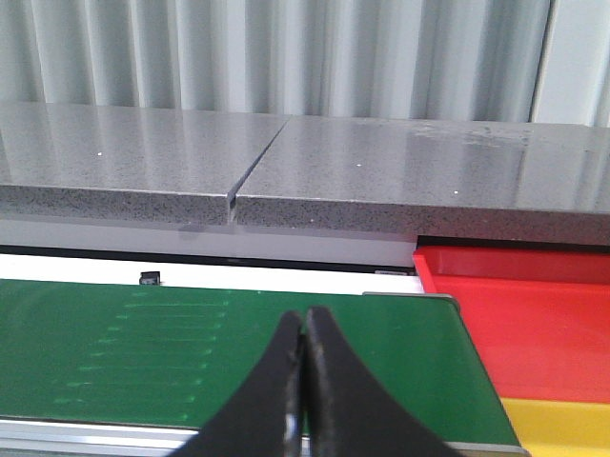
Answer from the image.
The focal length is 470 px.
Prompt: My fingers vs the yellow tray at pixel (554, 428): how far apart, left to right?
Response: Approximately 0.17 metres right.

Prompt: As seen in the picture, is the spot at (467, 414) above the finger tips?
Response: No.

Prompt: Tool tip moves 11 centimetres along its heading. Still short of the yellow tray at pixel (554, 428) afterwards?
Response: Yes.

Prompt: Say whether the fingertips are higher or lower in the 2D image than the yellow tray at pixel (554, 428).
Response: In the 2D image, the fingertips appear higher than the yellow tray at pixel (554, 428).

